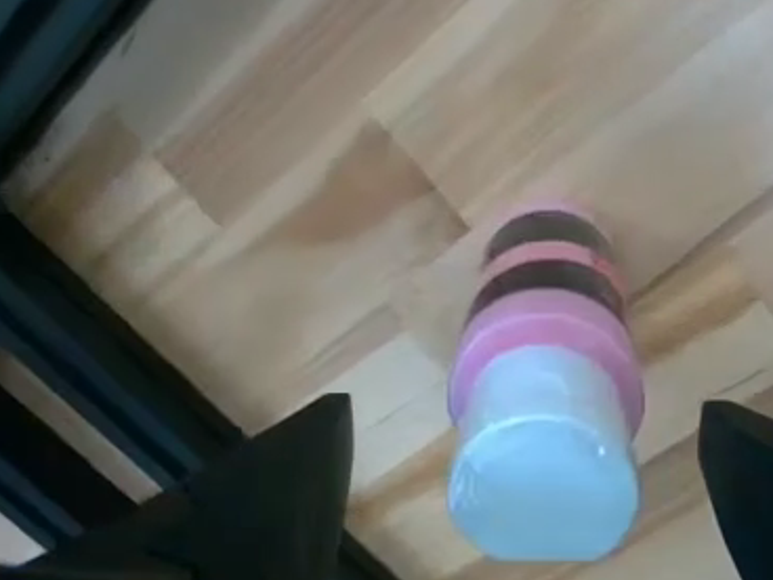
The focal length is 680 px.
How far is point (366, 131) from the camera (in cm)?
17.6
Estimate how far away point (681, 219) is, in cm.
17.5
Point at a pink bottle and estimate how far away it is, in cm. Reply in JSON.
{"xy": [547, 410], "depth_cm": 8.9}
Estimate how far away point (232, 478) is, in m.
0.076
